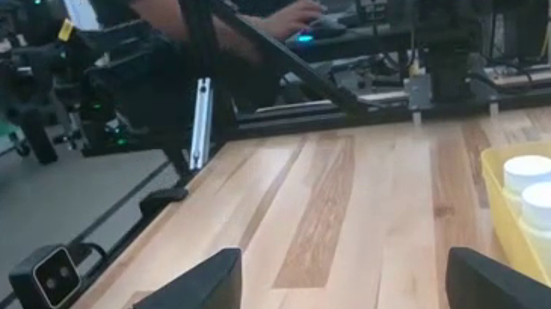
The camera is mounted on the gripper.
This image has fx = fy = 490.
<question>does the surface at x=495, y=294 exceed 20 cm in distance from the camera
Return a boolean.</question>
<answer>False</answer>
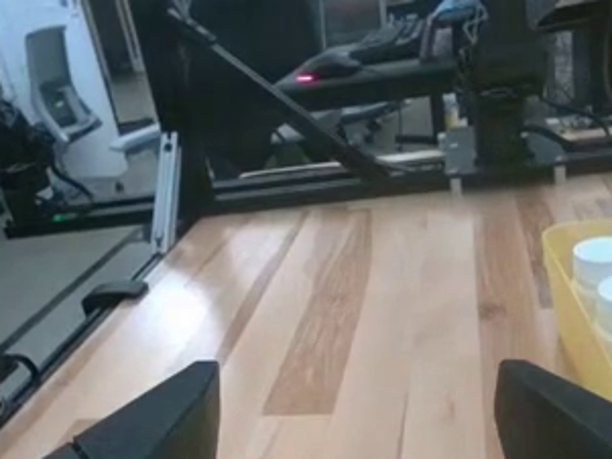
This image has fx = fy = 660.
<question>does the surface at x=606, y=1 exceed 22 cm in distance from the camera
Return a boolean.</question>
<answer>True</answer>
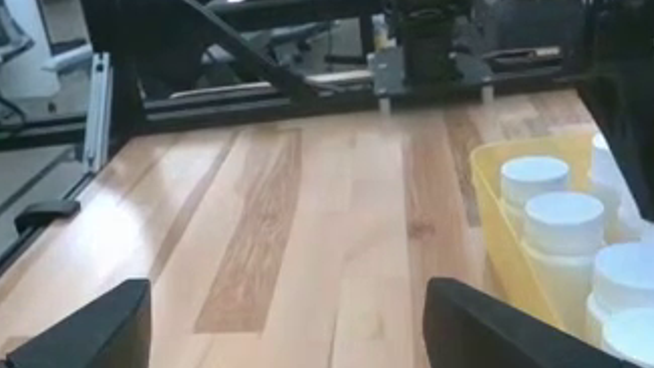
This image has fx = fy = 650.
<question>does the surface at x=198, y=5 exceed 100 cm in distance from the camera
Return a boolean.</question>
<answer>False</answer>
